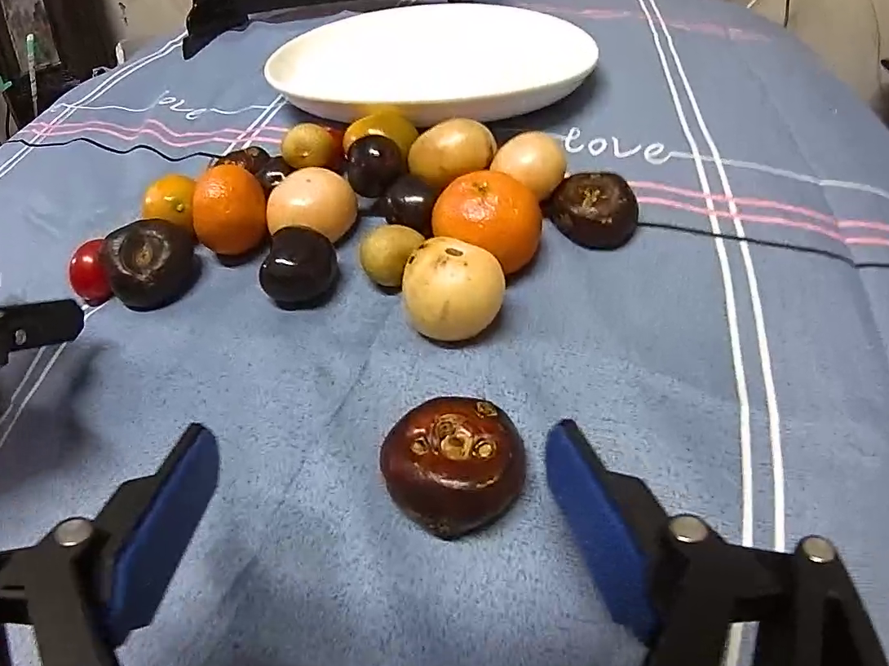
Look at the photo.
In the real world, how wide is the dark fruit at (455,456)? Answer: about 40 mm
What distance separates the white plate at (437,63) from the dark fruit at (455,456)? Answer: about 354 mm
